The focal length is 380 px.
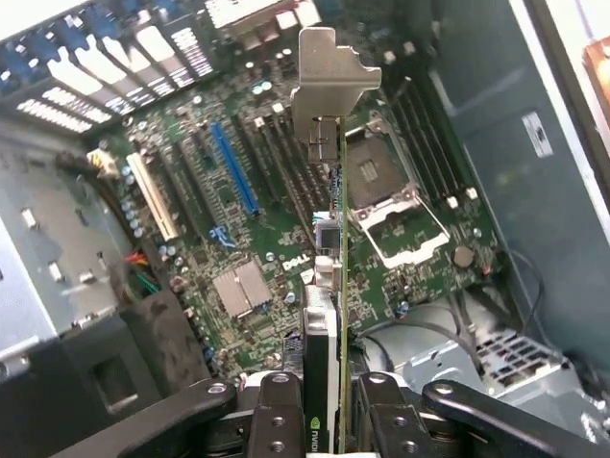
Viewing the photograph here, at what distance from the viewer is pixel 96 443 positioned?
74mm

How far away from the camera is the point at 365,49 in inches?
14.29

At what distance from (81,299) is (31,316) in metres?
0.037

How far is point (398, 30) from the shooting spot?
361 mm

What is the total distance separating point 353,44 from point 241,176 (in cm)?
16.5

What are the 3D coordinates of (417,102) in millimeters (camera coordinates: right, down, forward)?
(108, -121, 364)

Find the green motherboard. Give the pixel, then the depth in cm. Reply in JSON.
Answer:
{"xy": [237, 240], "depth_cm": 36.5}

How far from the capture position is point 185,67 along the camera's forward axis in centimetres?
32.2

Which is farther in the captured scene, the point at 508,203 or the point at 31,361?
the point at 508,203

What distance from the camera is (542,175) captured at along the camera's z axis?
0.888 feet

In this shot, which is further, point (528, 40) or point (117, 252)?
point (117, 252)

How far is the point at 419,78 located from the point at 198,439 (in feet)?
1.185

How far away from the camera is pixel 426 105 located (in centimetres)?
36.5

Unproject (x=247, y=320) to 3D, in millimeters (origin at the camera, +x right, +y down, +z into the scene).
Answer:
(-56, 90, 368)

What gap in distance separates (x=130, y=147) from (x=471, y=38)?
31.0 centimetres

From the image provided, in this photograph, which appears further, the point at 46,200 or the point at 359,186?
the point at 359,186

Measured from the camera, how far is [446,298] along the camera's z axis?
1.261ft

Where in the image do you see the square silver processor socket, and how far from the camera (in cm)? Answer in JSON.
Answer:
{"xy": [381, 182], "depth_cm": 36.5}

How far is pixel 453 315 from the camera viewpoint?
0.386 metres

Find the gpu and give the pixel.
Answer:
(340, 278)
